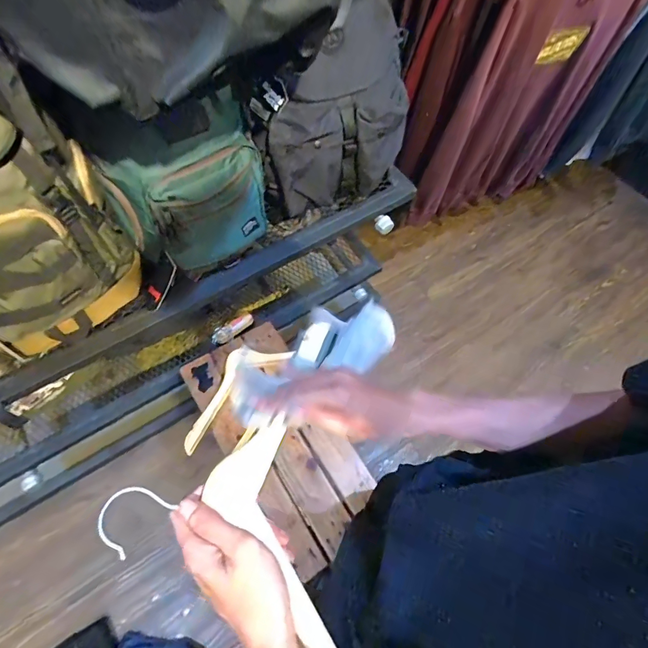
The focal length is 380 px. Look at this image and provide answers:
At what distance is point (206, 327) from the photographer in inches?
43.79

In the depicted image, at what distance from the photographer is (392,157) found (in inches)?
36.06

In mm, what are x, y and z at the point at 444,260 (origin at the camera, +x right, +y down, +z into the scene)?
(535, -279, 1703)

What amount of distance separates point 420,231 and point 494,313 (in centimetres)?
48.3

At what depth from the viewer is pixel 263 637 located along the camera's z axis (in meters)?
0.28

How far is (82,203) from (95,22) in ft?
1.17

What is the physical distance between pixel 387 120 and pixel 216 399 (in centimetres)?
74.0

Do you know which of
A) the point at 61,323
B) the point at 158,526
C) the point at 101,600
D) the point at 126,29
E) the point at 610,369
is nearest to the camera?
the point at 126,29

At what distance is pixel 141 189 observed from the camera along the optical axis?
0.64 m

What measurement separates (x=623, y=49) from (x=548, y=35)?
441 millimetres

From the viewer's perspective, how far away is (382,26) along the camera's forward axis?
0.70 metres

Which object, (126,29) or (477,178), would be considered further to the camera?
(477,178)

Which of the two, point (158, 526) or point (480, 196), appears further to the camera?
point (480, 196)

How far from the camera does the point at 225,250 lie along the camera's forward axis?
0.80m

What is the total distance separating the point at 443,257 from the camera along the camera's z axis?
1698 millimetres

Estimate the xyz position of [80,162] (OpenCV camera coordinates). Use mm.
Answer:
(-377, -250, 595)

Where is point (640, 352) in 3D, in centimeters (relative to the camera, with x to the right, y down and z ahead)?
(124.2, 11.1, 150.9)

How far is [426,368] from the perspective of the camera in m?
1.69

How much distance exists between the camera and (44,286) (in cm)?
61.2

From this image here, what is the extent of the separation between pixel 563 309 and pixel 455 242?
0.52 m

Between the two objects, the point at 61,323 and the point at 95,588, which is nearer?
the point at 61,323

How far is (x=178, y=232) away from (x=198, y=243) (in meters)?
0.05

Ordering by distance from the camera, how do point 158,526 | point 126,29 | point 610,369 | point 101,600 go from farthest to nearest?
point 610,369 → point 158,526 → point 101,600 → point 126,29
